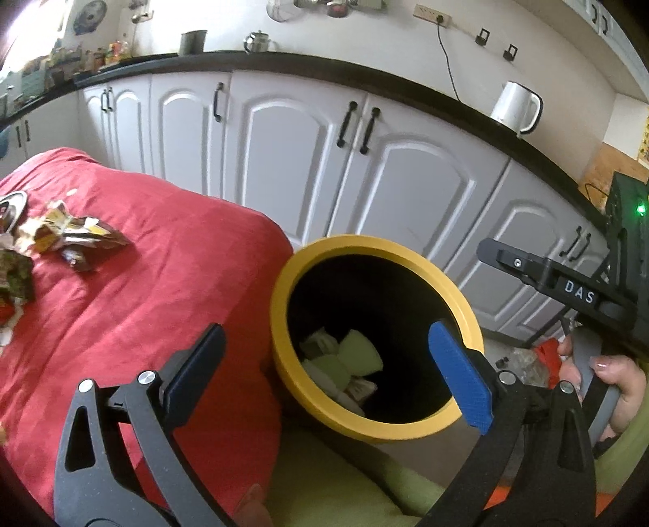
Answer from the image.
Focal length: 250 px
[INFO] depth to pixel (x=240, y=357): 17 cm.
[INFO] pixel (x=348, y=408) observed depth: 34 cm.
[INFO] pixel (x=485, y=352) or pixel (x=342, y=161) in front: Pixel (x=342, y=161).
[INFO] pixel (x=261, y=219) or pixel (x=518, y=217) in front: Pixel (x=261, y=219).
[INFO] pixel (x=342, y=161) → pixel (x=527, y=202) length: 54 cm.
